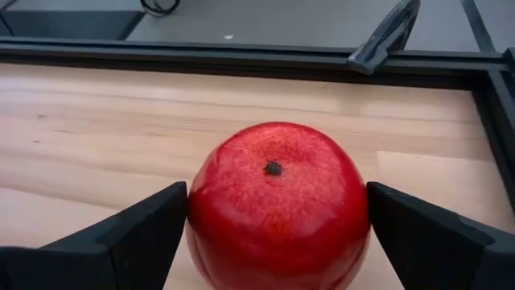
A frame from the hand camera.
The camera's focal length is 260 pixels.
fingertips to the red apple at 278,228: 2.8 cm.
